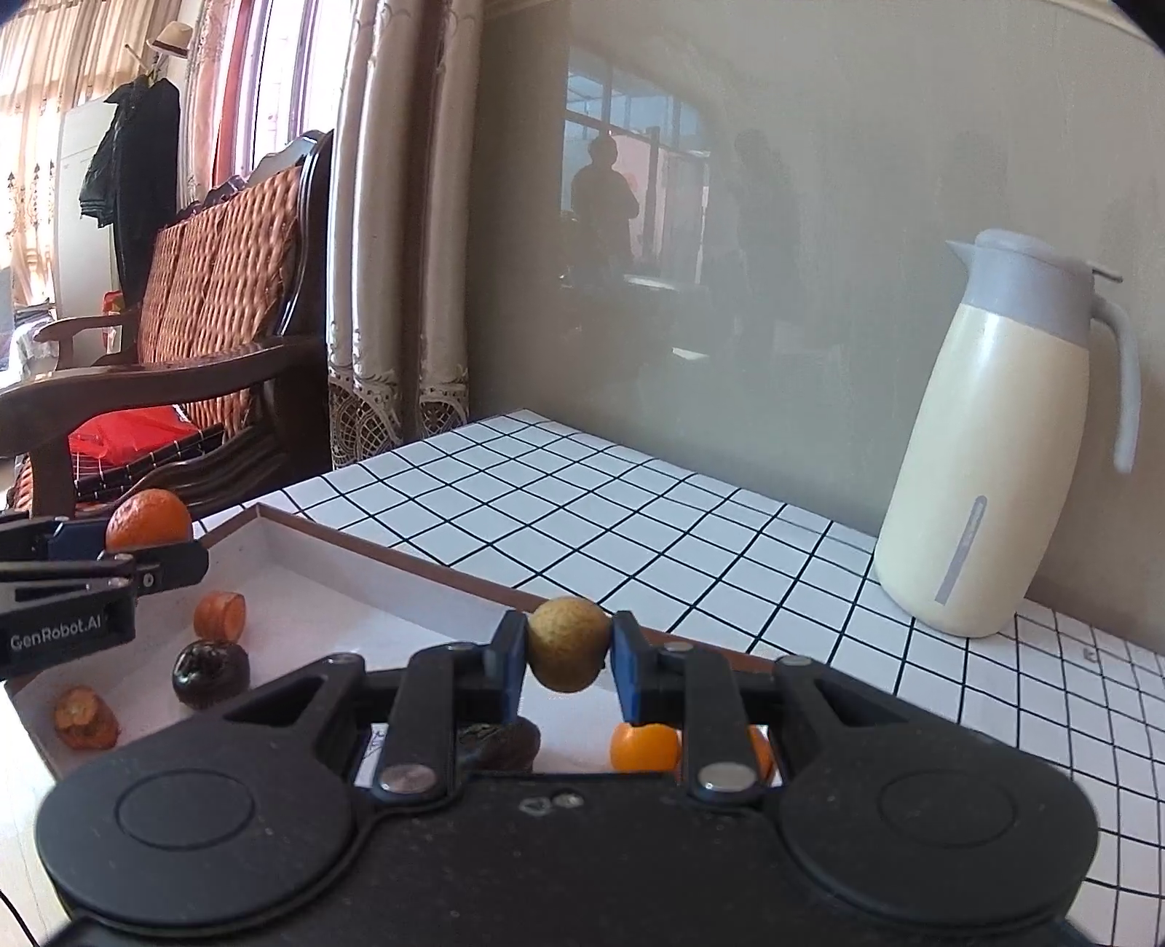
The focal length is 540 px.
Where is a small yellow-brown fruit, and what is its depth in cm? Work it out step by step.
Location: (569, 645)
Endpoints: (569, 596), (569, 693)
Size in the image = 693 - 596 = 97 px
True size ~ 2.5 cm
Distance = focal length * true size / size in the image = 540 * 2.5 / 97 = 13.9 cm
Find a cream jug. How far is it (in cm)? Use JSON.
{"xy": [1005, 438], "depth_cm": 25.6}
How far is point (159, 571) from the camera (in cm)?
16.4
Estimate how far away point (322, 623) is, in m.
0.292
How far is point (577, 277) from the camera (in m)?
0.582
